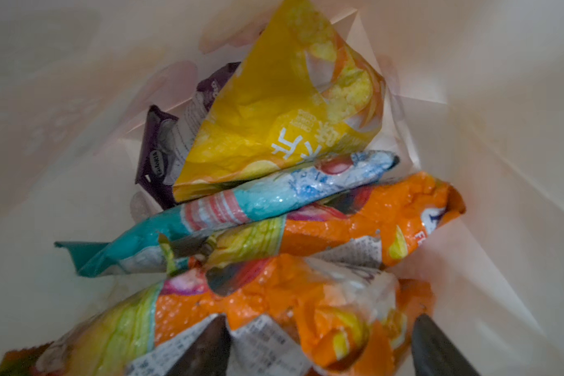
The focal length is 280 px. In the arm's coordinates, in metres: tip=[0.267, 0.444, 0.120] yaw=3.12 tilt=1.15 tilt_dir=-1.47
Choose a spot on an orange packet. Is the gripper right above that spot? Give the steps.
Orange packet: pixel (270, 302)
Spot straight below the gripper: (319, 327)
Error right in the image ≈ -0.015 m
Error up in the image ≈ 0.006 m
Image right, in the arm's axes = (cos(yaw), sin(yaw)) = (cos(3.12), sin(3.12)) = (-1.000, 0.022)
Image up, in the arm's axes = (-sin(yaw), cos(yaw)) = (-0.022, -1.000)
Move = error right × image right + error up × image up = -0.015 × (-1.000, 0.022) + 0.006 × (-0.022, -1.000) = (0.015, -0.006) m
Goal = tip + move = (0.267, 0.444) + (0.015, -0.006) = (0.282, 0.438) m
Distance to move = √(0.015² + (-0.006)²) = 0.016 m
Lined up (within 0.02 m)? 0.016 < 0.02, so yes
